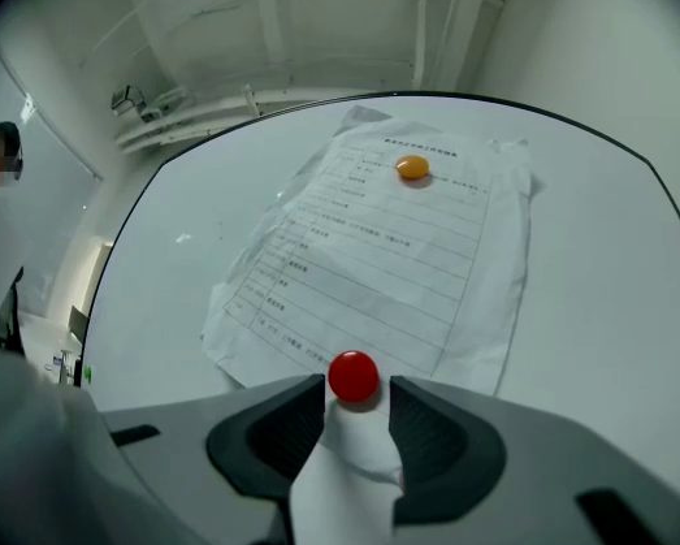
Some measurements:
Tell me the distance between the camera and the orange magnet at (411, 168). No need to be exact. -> The photo places the orange magnet at (411, 168) at a depth of 15 cm.
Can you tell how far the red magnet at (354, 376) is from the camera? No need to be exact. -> From the viewpoint of this photo, the red magnet at (354, 376) is 11 cm away.
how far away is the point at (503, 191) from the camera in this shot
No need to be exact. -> Along the camera's viewing axis, the point at (503, 191) is 13 cm out.
